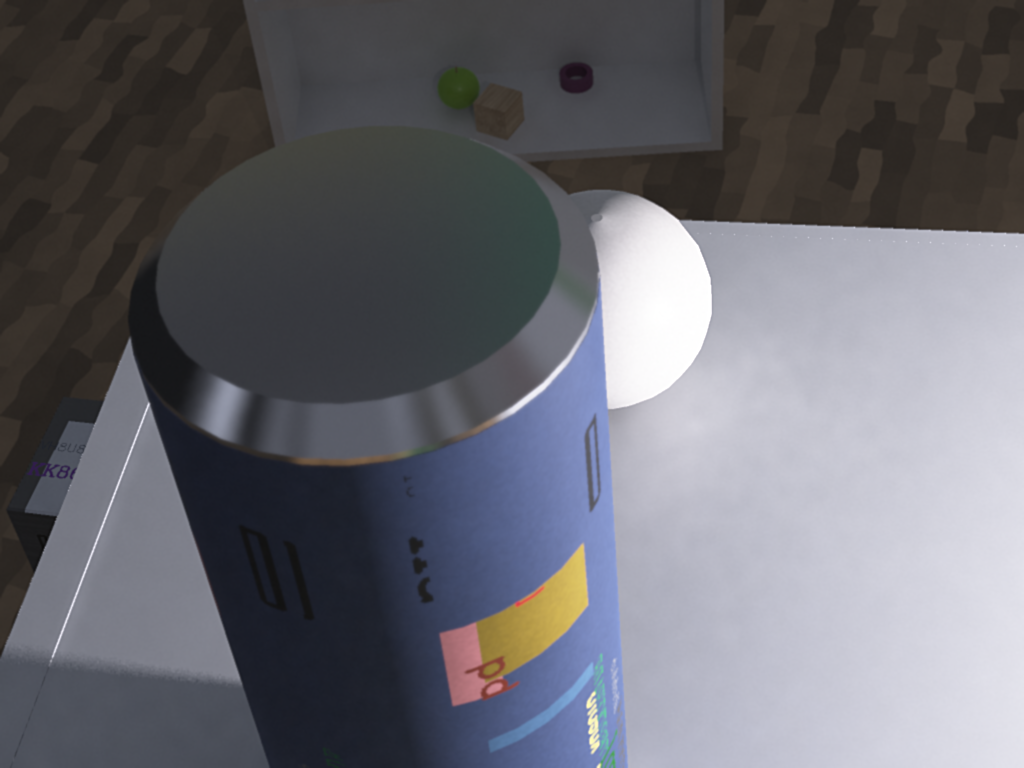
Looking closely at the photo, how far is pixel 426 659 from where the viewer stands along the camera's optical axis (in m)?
0.210

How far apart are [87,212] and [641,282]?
7.528ft

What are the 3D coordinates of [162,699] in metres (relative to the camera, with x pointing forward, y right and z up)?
(0.322, -0.062, -0.056)

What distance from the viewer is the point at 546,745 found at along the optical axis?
0.234 meters

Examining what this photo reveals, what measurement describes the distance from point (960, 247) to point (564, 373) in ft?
0.707

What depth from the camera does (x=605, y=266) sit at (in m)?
0.331

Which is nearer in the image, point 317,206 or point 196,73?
point 317,206

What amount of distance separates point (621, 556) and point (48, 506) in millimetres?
314

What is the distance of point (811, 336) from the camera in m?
0.371

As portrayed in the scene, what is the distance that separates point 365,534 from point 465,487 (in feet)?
0.040

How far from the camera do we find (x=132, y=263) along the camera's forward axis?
2.449 meters

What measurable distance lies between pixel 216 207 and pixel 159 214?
2.364 m

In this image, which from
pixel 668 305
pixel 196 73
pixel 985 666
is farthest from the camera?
pixel 196 73

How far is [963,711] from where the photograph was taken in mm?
308

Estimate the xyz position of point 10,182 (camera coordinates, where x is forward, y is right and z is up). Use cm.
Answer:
(258.9, -72.1, 29.0)

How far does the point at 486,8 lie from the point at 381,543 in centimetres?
243.9

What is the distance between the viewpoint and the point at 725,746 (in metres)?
0.306

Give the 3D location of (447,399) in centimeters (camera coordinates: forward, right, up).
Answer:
(18.5, -0.7, -0.2)

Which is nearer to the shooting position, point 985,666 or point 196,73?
point 985,666

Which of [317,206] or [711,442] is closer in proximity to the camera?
[317,206]

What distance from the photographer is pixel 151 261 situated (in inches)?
8.00

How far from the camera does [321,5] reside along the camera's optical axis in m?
2.339

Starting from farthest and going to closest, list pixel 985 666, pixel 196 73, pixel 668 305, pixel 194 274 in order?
pixel 196 73, pixel 668 305, pixel 985 666, pixel 194 274
